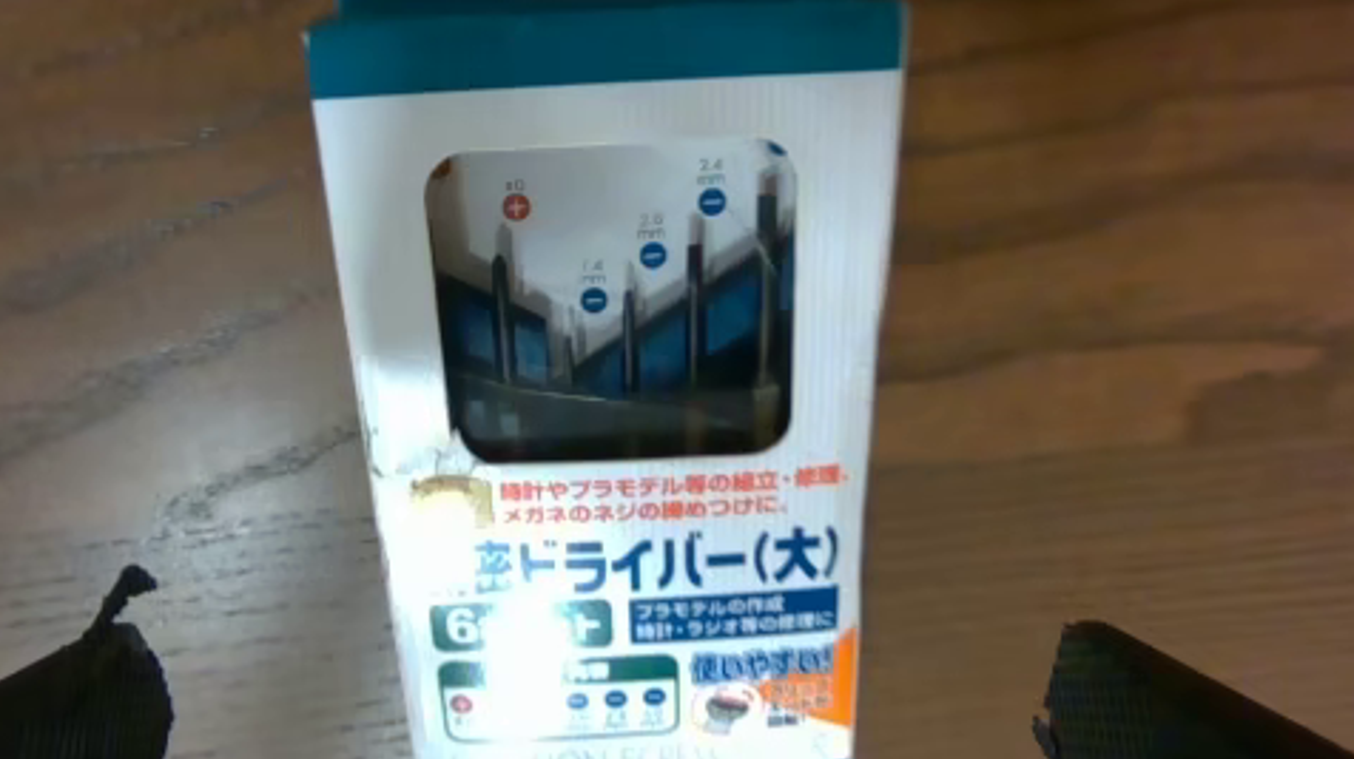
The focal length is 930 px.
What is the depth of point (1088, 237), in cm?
14.8
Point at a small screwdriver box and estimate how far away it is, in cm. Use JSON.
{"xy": [610, 52], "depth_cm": 11.6}
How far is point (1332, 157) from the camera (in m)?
0.145
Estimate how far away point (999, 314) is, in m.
0.153
